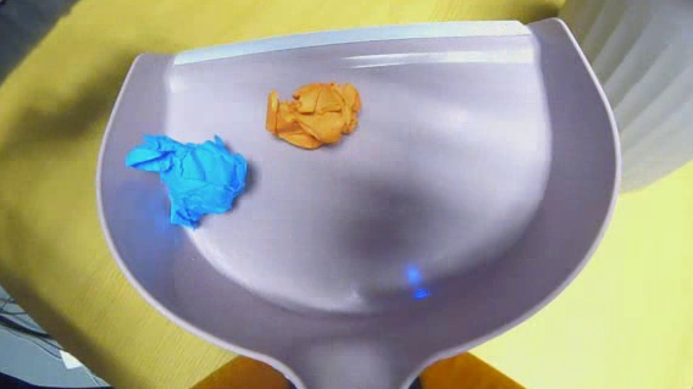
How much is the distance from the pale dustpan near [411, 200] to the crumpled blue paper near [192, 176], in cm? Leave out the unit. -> 9.5
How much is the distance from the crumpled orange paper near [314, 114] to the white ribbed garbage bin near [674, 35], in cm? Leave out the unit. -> 17.7
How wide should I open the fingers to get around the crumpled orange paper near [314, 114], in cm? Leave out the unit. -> 4.2
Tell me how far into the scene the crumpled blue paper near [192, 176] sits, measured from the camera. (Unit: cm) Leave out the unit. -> 16.1
